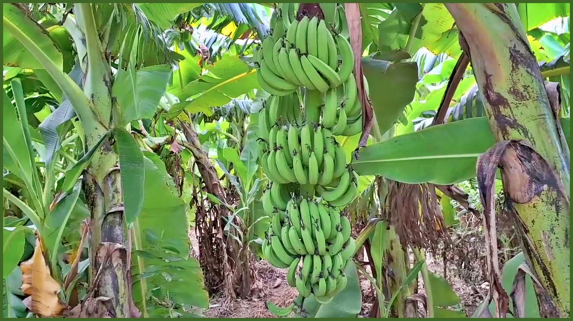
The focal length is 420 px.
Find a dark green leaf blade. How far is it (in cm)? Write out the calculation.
Position in the image: (429, 154)
Edge pixels: (353, 167), (494, 141)
Size in pixels = sqrt((494 - 353)^2 + (167 - 141)^2) = 143 px
Actual size ≈ 57.5 cm
Depth = focal length * actual size / size in pixels = 420 * 57.5 / 143 = 168.9 cm
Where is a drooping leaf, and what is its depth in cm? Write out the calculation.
Position in the image: (158, 236)
Edge pixels: (150, 159), (173, 300)
Size in pixels = sqrt((173 - 150)^2 + (300 - 159)^2) = 143 px
Actual size ≈ 86.6 cm
Depth = focal length * actual size / size in pixels = 420 * 86.6 / 143 = 254.3 cm
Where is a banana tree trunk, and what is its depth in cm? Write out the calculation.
Position in the image: (102, 173)
Edge pixels: (86, 3), (116, 317)
Size in pixels = sqrt((116 - 86)^2 + (317 - 3)^2) = 315 px
Actual size ≈ 173.2 cm
Depth = focal length * actual size / size in pixels = 420 * 173.2 / 315 = 230.9 cm
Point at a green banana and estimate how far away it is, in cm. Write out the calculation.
Position in the image: (345, 58)
Edge pixels: (341, 34), (345, 80)
Size in pixels = sqrt((345 - 341)^2 + (80 - 34)^2) = 46 px
Actual size ≈ 16.8 cm
Depth = focal length * actual size / size in pixels = 420 * 16.8 / 46 = 153.4 cm
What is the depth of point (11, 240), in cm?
212.4
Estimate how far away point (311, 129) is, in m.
1.552
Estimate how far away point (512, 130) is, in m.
1.382
